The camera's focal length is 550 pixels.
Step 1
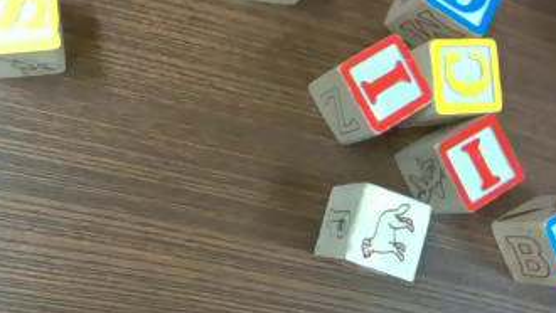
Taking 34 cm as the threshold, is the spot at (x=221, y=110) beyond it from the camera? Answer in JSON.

{"value": false}

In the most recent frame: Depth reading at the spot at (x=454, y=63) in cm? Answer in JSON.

{"value_cm": 22.5}

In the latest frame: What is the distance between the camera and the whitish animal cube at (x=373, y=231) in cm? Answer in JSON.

{"value_cm": 20.5}

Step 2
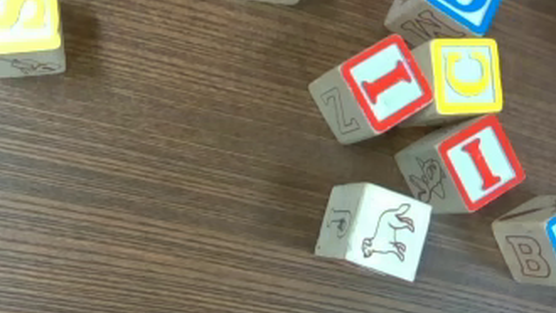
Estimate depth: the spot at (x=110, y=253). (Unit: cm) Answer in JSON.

{"value_cm": 20.3}

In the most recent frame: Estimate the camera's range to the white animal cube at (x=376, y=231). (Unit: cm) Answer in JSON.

{"value_cm": 20.6}

